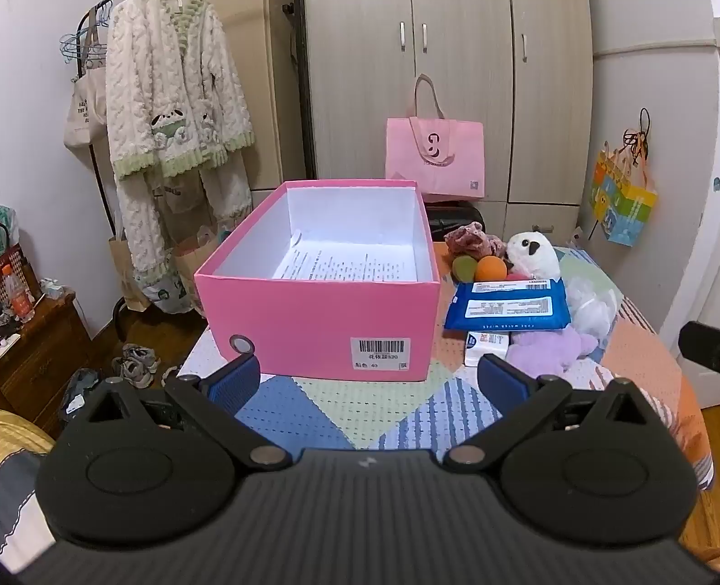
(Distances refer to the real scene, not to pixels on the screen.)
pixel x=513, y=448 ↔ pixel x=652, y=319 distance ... 104.0cm
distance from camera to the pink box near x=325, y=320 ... 27.2cm
